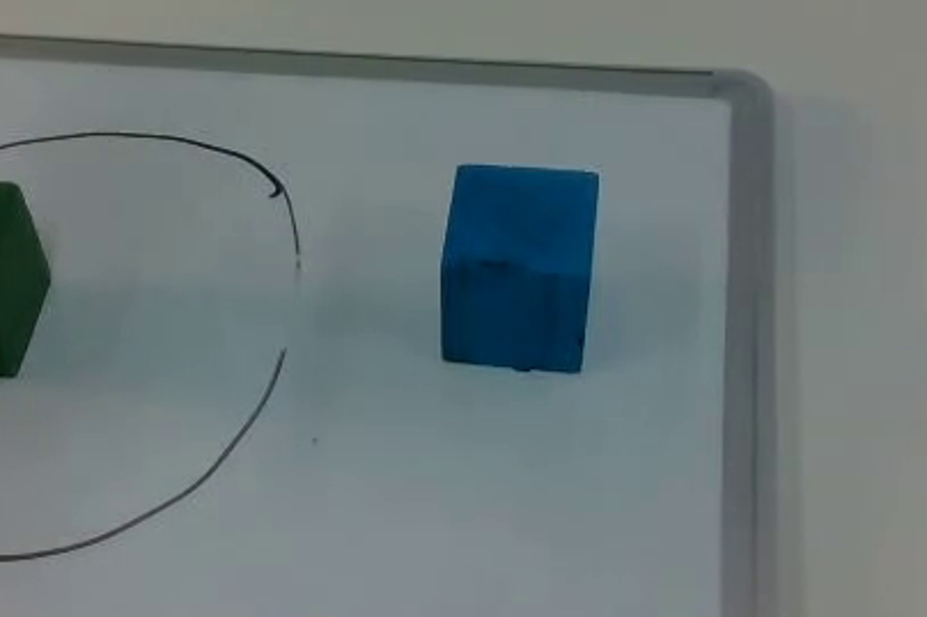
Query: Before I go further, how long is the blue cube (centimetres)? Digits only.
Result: 6.7
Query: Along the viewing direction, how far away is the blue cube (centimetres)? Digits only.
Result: 45.4
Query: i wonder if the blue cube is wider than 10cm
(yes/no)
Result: no
